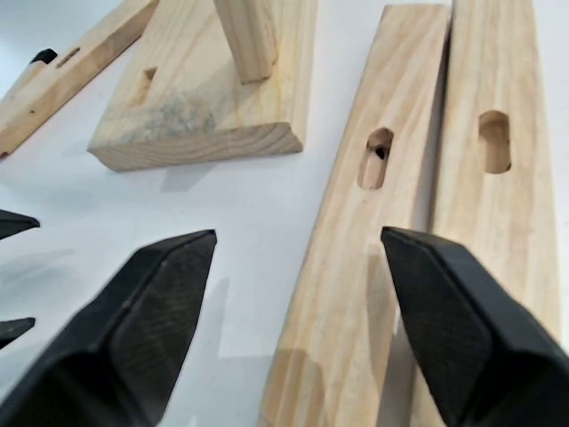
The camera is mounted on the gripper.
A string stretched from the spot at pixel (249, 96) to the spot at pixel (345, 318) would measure 4.9 inches.
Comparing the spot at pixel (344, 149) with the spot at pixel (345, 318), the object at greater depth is the spot at pixel (344, 149).
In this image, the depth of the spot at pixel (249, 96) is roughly 5.9 inches.
